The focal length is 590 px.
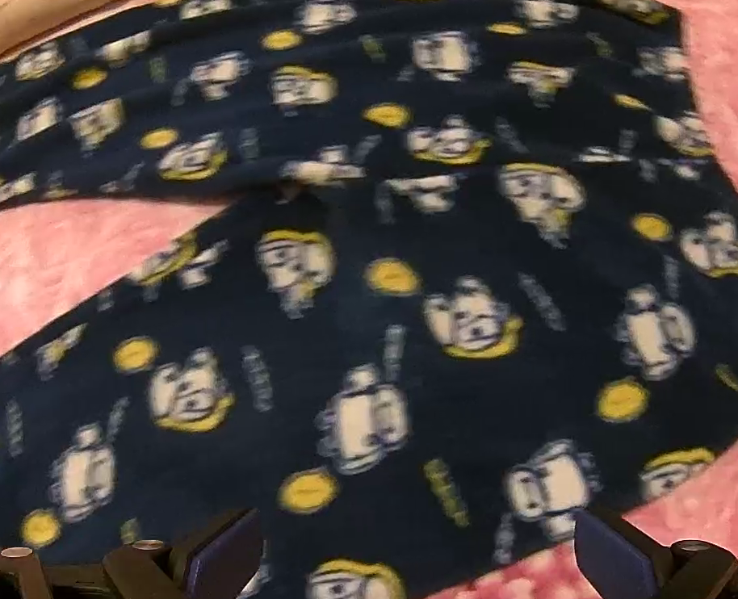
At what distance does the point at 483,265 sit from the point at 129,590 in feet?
1.054

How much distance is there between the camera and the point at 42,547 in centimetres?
32.7

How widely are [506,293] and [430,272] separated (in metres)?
0.048

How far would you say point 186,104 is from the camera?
0.470 metres

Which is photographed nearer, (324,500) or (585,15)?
(324,500)

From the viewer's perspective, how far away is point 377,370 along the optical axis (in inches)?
13.81

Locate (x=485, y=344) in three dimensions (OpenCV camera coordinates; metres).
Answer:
(0.069, 0.026, 0.351)

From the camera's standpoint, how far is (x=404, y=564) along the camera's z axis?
1.000 ft

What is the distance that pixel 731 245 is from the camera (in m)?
0.349

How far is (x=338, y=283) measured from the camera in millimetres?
378

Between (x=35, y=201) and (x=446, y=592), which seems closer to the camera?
(x=446, y=592)

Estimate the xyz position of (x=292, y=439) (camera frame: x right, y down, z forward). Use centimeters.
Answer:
(-4.5, 8.1, 34.2)

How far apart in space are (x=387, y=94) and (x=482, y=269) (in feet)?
0.547

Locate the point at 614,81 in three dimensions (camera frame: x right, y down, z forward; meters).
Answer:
(0.187, -0.175, 0.422)

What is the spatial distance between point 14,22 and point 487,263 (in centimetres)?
56.9

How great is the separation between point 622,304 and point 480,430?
0.393 feet

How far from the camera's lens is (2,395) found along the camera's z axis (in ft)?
1.230

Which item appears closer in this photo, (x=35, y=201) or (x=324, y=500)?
(x=324, y=500)

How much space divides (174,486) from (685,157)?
0.411 meters

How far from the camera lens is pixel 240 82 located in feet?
1.541

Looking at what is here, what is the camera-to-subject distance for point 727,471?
31.1 cm
